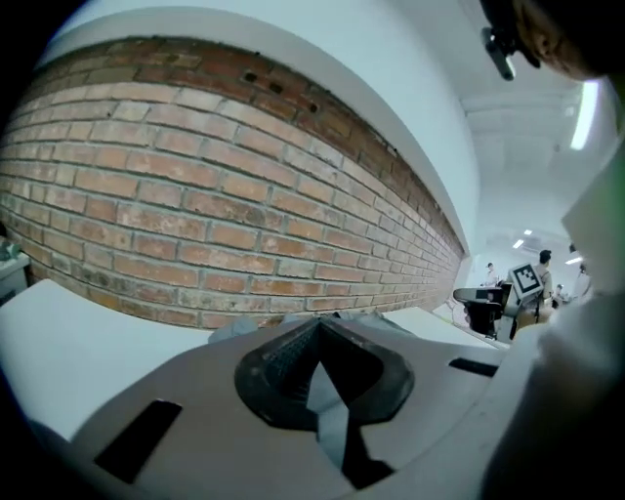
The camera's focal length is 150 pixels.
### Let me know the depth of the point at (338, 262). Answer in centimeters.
49.7cm

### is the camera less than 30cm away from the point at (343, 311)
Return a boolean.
false

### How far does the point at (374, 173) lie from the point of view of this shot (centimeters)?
49.3cm

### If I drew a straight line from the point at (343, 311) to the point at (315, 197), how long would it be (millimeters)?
447mm

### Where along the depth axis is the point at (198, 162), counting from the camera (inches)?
9.6in

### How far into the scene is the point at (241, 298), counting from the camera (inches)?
14.2in

